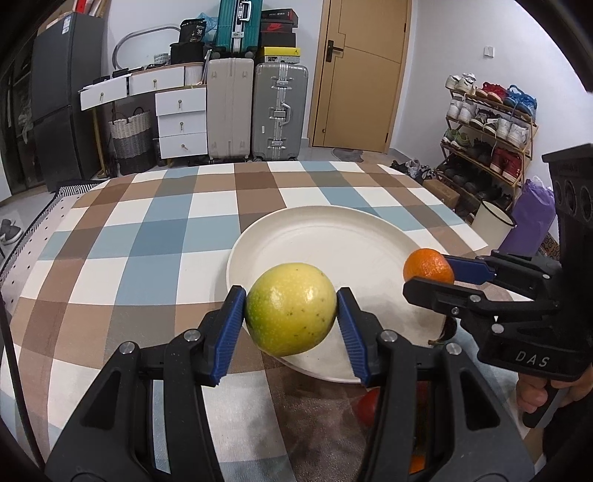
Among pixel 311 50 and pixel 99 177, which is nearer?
pixel 99 177

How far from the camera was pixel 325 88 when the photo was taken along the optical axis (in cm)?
198.0

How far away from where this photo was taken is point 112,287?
17.7 centimetres

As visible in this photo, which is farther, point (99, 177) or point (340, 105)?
point (340, 105)

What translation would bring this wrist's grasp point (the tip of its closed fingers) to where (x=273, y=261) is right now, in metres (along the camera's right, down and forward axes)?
(-0.017, -0.006, 0.100)

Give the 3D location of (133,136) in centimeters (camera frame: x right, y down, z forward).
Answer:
(-115.1, -70.9, 126.6)

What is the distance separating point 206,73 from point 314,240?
153.7 centimetres

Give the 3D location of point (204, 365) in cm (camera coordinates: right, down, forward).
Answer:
(-3.1, 4.7, 6.8)

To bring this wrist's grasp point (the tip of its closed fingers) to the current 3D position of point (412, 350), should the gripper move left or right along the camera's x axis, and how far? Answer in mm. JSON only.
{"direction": "right", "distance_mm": 45}

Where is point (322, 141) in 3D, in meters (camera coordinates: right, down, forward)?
(0.354, -1.006, 2.337)

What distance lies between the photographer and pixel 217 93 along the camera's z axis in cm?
126.6

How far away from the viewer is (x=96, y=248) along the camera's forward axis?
8.41 inches

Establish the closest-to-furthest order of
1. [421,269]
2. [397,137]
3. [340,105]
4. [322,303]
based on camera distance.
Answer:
[322,303]
[421,269]
[340,105]
[397,137]

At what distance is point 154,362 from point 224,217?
238 millimetres

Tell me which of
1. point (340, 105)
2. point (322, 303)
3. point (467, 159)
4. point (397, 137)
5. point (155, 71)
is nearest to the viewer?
point (322, 303)

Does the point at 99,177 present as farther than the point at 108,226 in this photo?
Yes

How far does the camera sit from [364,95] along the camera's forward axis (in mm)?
2114

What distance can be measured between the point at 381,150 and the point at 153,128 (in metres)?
2.517

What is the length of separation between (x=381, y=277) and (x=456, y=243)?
0.619ft

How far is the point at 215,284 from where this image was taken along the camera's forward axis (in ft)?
0.670

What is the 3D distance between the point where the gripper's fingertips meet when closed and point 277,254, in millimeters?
109

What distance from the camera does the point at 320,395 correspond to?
132 mm

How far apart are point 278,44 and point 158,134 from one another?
1.144 meters

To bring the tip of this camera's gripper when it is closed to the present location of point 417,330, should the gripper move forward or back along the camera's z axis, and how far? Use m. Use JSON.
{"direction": "forward", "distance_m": 0.033}

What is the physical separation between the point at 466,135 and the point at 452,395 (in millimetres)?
1862

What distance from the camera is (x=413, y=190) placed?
1.444 ft

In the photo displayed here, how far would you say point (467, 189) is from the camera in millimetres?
1210
